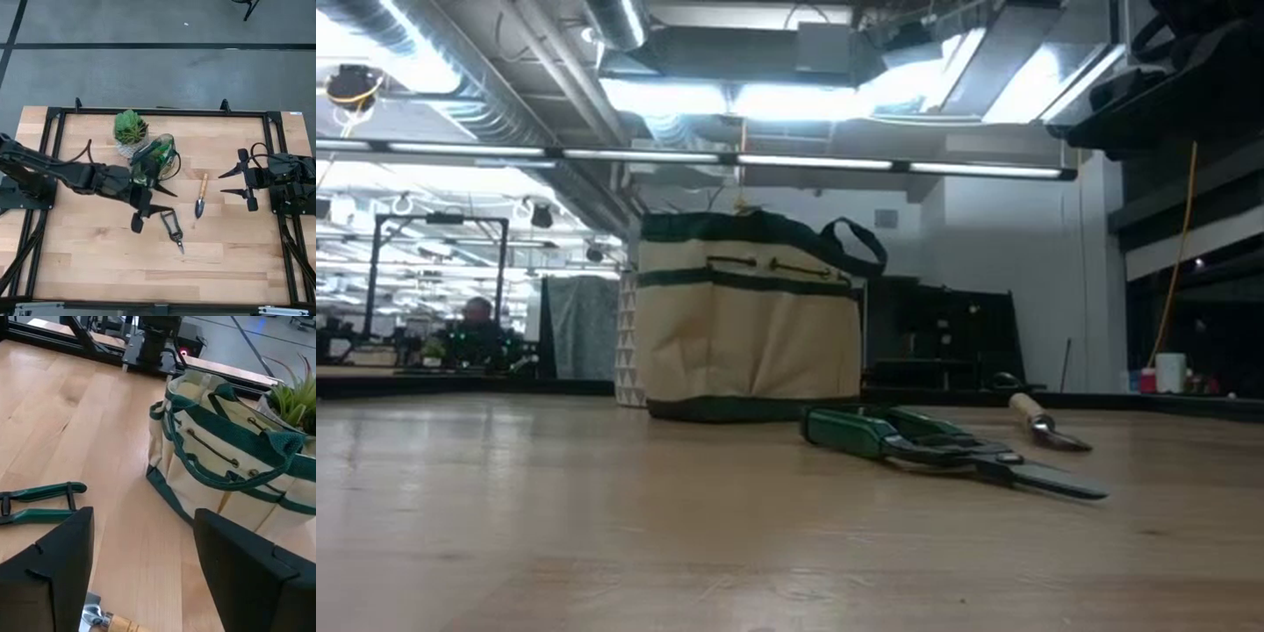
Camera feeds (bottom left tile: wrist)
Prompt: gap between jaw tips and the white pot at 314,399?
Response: 334 millimeters.

